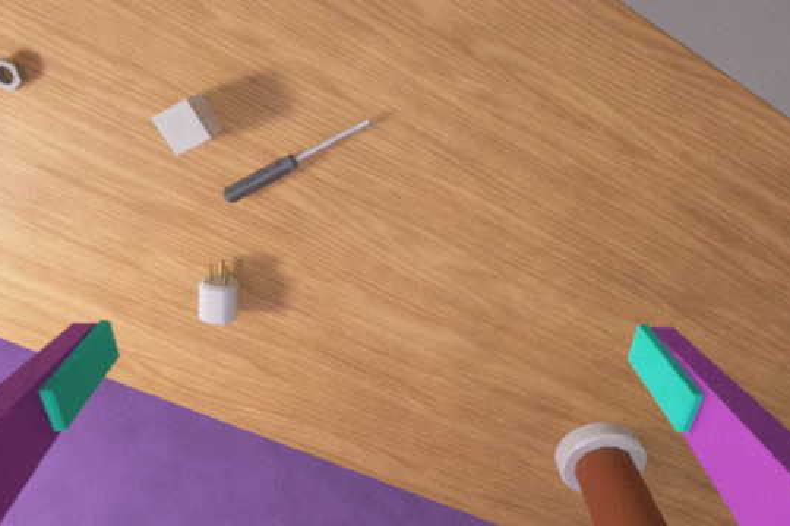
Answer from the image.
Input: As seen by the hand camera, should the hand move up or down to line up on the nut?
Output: Up, in the image.
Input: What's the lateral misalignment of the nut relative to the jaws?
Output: Around 28 cm to the left.
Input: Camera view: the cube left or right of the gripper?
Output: Looks like left.
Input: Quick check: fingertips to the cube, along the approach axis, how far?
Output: 28 cm more.
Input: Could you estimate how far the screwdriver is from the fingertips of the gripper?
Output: Distance is 31 cm.
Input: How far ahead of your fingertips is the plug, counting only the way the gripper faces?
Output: 28 cm along the approach axis.
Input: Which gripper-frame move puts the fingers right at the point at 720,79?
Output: It's 25 cm to the right, 1 cm up and 30 cm forward.
